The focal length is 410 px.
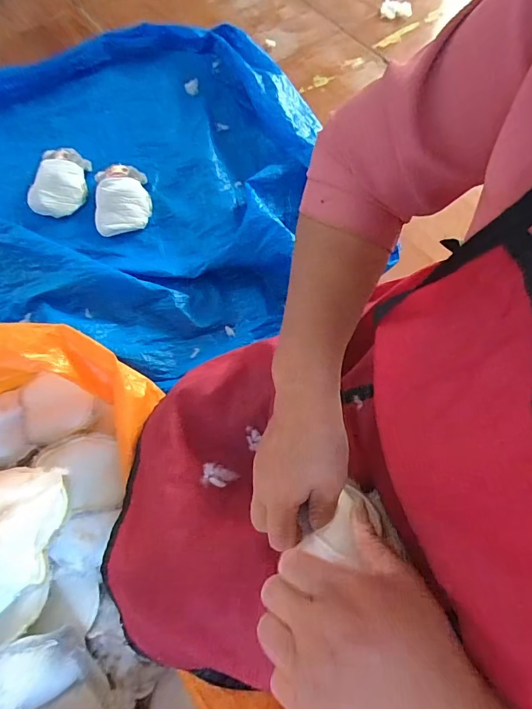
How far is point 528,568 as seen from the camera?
0.611 feet

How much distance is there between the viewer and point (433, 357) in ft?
0.77

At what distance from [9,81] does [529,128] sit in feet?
3.93

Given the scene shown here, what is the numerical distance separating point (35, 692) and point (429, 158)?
2.060ft

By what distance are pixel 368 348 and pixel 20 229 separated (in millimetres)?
885

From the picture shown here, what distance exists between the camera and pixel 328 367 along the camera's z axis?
0.31 m

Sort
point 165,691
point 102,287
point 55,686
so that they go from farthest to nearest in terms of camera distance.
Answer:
1. point 102,287
2. point 165,691
3. point 55,686

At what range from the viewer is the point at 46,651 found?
457mm

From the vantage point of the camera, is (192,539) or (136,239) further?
(136,239)

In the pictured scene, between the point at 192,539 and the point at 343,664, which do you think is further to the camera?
the point at 192,539

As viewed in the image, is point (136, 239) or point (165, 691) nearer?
point (165, 691)

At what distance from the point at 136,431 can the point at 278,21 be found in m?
1.34

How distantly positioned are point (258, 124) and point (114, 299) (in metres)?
0.57

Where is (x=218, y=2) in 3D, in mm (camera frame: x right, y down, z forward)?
(-141, -1044, 1203)

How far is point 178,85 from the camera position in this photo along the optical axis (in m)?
1.08

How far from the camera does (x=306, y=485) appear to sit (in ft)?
0.98

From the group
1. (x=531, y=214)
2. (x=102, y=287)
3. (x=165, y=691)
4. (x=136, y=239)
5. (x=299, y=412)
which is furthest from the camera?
(x=136, y=239)

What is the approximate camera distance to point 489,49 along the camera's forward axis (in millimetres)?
207

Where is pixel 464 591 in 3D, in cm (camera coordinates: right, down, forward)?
(10.9, 13.1, 22.4)

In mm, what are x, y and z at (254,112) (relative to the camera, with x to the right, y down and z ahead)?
(-29, -611, 1025)

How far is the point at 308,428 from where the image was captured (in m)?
0.30

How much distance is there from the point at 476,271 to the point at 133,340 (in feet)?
2.43

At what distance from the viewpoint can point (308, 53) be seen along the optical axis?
1.23 metres
